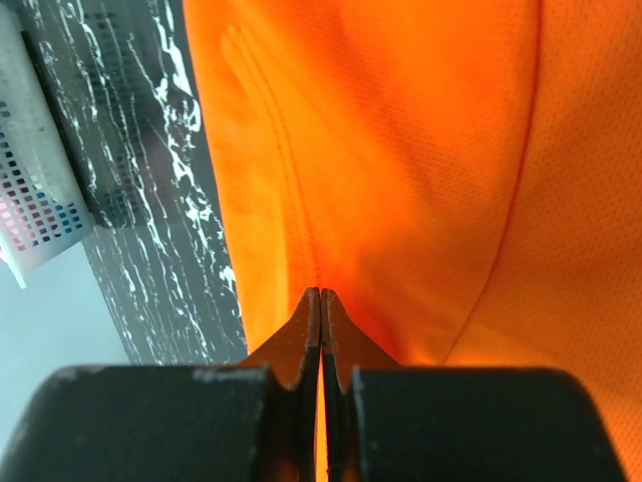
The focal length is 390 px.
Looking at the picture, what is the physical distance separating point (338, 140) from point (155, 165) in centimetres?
21.4

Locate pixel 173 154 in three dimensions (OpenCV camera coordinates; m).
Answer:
(-0.107, -0.064, 0.275)

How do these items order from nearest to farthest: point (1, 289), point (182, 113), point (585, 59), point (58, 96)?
point (585, 59) → point (182, 113) → point (58, 96) → point (1, 289)

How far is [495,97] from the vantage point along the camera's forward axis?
0.317ft

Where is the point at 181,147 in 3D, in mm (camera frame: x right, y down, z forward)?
(-96, -66, 262)

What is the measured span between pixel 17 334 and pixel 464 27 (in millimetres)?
844

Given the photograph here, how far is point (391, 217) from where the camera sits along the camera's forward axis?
0.134m

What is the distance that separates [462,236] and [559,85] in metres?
0.046

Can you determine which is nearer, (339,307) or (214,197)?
(339,307)

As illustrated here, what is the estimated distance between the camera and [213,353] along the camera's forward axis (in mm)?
373

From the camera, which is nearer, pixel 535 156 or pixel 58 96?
pixel 535 156

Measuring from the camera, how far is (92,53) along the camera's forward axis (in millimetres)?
315

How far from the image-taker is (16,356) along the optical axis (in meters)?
0.686

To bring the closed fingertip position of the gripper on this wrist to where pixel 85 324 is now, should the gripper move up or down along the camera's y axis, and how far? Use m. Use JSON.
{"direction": "down", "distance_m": 0.134}

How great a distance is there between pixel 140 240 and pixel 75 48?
0.182 metres

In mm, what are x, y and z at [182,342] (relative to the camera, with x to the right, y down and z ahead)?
(-161, 110, 441)

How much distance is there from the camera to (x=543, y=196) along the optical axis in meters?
0.098

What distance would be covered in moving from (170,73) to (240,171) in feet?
0.303

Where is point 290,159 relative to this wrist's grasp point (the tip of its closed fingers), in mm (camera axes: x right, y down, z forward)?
(-13, -55, 15)

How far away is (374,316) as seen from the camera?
15.5cm

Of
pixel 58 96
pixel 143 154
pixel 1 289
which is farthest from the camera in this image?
pixel 1 289

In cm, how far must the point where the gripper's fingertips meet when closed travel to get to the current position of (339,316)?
3.7

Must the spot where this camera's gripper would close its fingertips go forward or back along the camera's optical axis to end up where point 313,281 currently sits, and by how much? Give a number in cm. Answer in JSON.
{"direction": "forward", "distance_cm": 2.7}

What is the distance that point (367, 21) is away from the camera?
0.379ft

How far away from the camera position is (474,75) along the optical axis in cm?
9.8

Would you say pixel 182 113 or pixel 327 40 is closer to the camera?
pixel 327 40

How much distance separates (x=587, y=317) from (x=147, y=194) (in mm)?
334
